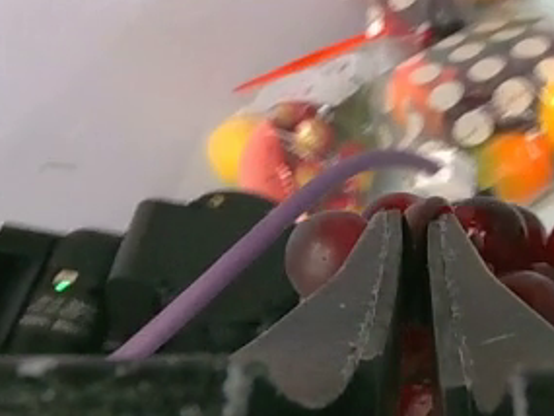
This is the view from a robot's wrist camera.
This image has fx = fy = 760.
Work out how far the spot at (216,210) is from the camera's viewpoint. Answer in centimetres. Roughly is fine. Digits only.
30

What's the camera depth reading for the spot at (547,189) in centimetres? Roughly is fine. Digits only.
58

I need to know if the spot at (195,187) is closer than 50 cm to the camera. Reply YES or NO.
NO.

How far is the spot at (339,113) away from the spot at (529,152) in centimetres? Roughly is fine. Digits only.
19

